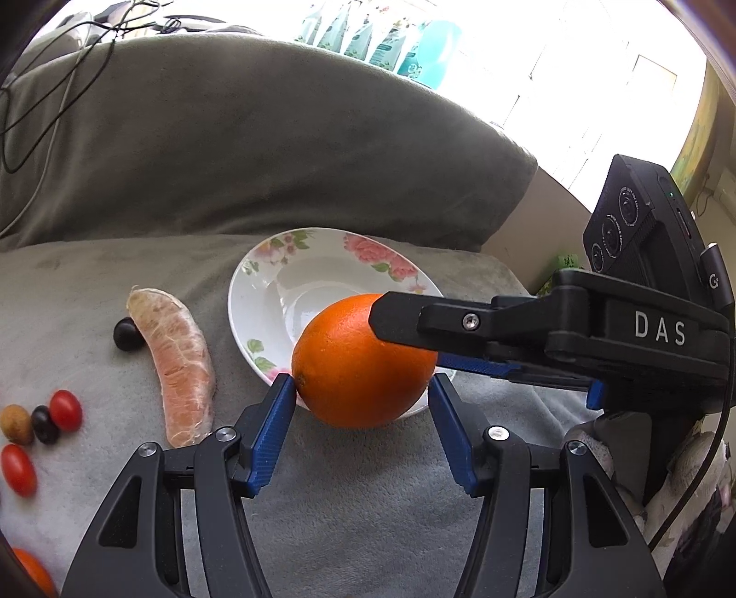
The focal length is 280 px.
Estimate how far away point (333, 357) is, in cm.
10.7
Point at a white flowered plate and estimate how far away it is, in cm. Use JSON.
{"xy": [257, 276], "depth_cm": 19.9}
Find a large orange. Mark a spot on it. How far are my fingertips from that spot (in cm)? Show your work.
Where the fingertips would meet: pixel (362, 379), depth ≈ 13.1 cm
Large orange: pixel (353, 368), depth ≈ 10.5 cm
Forward = object depth - fingertip depth = 10.5 - 13.1 = -2.6 cm
Right of the fingertips ≈ -0.3 cm
Down from the fingertips ≈ -1.1 cm
Distance = √(forward² + right² + down²) = √((-2.6)² + (-0.3)² + (-1.1)²) = 2.8 cm
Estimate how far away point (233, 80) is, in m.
0.166
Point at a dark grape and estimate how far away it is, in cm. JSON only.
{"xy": [125, 335], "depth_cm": 13.4}
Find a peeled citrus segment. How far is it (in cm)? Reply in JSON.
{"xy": [179, 359], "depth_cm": 14.0}
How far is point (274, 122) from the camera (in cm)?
21.3
